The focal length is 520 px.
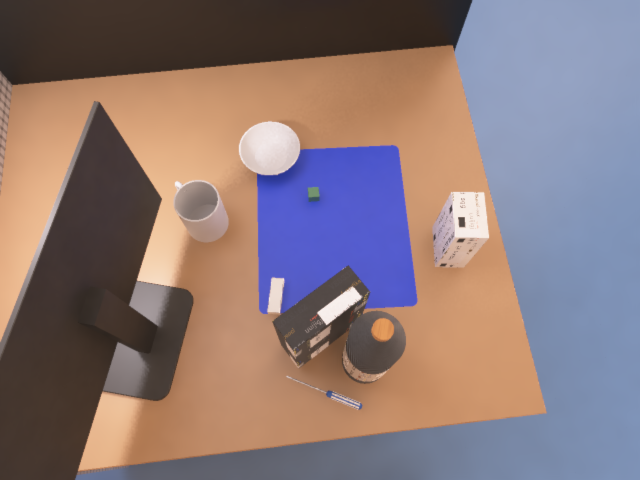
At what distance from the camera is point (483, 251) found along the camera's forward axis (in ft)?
3.602

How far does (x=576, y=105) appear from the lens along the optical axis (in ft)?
7.336

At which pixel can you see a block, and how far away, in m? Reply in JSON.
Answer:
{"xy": [276, 296], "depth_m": 1.042}

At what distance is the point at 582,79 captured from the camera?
2284 millimetres

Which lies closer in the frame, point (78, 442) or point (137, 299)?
point (78, 442)

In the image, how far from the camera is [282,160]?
1167mm

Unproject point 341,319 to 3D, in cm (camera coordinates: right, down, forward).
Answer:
(3.5, 13.1, 86.4)

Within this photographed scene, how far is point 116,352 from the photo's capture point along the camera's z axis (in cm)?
101.0

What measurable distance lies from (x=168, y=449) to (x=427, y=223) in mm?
676

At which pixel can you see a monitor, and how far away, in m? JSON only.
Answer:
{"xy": [85, 317], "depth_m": 0.761}

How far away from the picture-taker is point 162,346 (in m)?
1.014

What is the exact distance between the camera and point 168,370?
998 mm

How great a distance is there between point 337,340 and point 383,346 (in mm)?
290

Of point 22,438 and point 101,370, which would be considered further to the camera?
point 101,370

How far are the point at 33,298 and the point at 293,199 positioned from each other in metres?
0.598

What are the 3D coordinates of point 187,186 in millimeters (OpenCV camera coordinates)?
(-261, -105, 1033)

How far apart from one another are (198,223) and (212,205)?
0.129 meters

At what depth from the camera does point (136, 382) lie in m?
0.990
